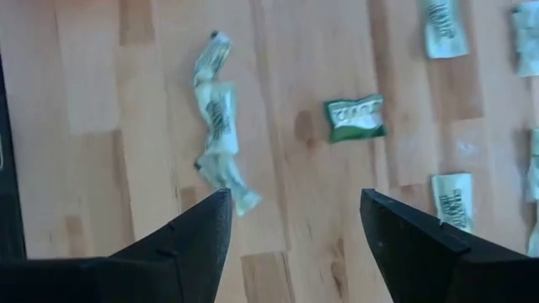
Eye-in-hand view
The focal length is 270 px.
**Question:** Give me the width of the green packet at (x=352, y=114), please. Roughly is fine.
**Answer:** 4 centimetres

